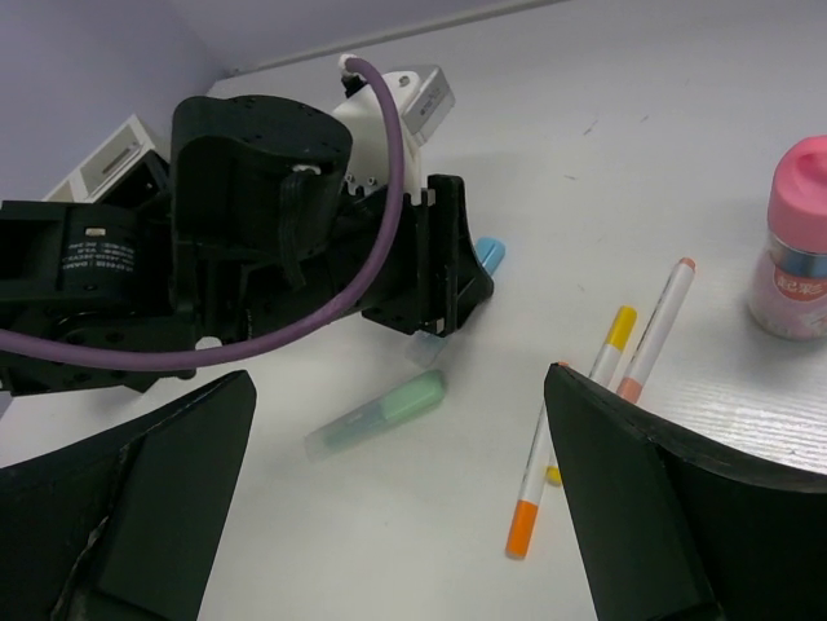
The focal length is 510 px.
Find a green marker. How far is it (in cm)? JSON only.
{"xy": [418, 395], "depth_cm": 36.3}
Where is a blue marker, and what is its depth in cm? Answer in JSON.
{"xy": [427, 346], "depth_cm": 38.9}
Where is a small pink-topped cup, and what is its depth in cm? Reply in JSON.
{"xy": [788, 296], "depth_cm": 25.6}
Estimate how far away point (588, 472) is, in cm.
11.2
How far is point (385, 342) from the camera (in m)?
0.416
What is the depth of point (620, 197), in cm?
38.2
